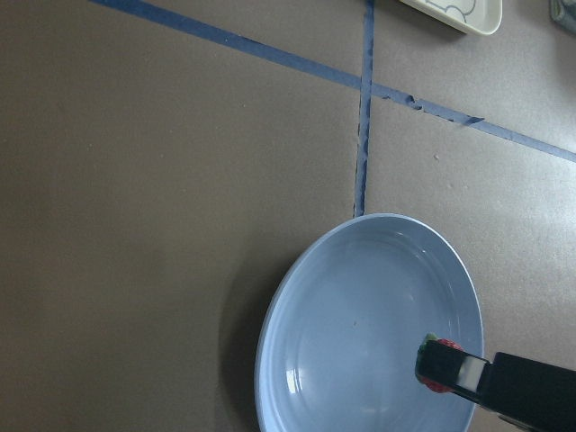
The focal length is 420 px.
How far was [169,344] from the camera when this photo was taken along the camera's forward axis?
0.787ft

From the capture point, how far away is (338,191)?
304 millimetres

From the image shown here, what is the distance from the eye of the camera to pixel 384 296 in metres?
0.315

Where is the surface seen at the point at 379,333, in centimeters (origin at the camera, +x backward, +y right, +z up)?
(-31.1, 6.8, -8.5)

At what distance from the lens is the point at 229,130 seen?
264 millimetres

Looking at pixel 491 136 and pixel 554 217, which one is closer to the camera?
pixel 491 136

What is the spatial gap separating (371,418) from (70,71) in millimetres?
294

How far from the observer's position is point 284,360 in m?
0.268

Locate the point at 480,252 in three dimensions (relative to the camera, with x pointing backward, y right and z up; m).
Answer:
(-0.378, 0.173, -0.031)

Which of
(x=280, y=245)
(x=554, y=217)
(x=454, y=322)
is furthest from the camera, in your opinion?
(x=554, y=217)

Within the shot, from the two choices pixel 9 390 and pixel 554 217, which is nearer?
pixel 9 390

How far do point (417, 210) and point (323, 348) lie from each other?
0.451ft

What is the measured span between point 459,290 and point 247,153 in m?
0.202

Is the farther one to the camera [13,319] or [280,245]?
[280,245]

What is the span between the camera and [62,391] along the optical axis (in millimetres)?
212

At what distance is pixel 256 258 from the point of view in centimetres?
26.9

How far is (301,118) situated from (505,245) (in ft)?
0.796

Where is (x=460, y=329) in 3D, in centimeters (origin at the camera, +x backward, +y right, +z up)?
(-34.2, 14.0, -9.1)

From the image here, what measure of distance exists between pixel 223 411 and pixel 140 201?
135mm

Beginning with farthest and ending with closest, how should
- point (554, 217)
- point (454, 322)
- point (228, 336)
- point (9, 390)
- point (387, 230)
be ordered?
point (554, 217), point (454, 322), point (387, 230), point (228, 336), point (9, 390)

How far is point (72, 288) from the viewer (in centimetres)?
21.7

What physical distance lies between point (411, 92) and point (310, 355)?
0.733 feet

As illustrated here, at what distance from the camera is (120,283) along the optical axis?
22.9 centimetres
